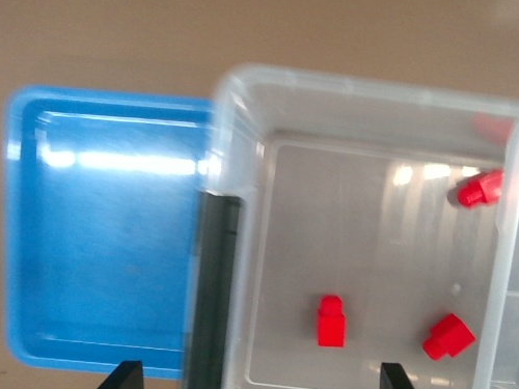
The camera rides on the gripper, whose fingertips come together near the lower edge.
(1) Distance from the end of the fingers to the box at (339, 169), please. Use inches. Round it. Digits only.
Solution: 14
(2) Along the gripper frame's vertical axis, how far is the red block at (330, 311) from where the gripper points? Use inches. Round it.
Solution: down: 2
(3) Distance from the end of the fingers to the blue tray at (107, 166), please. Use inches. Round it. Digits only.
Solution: 16
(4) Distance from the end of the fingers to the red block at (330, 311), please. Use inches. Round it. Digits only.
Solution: 13
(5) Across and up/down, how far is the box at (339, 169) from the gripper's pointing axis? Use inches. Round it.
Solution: right: 3; up: 4
